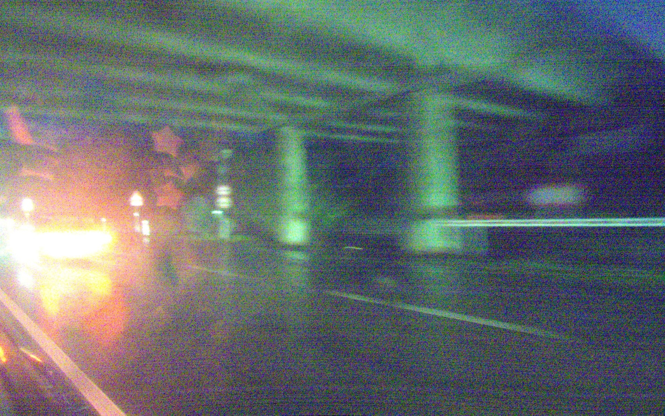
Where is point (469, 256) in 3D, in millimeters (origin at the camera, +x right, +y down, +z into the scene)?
(4028, 1360, 9768)

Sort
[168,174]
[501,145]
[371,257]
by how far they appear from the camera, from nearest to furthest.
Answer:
1. [371,257]
2. [501,145]
3. [168,174]

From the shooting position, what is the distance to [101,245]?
29.9ft

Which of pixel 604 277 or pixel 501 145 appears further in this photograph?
pixel 501 145

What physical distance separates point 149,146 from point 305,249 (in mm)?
32679

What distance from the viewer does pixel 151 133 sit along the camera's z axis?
125ft

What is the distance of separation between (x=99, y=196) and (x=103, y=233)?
3732cm

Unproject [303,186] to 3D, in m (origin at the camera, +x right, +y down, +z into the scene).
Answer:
(-1.12, -0.92, 16.01)

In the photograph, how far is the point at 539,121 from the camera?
1792 centimetres

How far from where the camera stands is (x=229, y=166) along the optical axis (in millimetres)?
36147

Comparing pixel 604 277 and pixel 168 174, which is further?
pixel 168 174

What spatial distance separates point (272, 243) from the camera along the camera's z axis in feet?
55.3

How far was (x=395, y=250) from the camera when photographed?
12.9 meters

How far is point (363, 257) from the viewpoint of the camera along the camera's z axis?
10727 mm

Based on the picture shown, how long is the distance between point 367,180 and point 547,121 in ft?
35.9

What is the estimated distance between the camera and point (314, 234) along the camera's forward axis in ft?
65.7

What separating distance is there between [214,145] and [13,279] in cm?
2569

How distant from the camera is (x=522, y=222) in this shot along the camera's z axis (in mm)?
8864

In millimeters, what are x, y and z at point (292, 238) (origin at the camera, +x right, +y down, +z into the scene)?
(-1564, 1400, 15712)

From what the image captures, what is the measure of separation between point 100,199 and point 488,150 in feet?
136

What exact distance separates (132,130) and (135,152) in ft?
11.5

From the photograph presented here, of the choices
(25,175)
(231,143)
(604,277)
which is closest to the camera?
(604,277)

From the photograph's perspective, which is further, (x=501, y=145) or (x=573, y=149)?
(x=501, y=145)
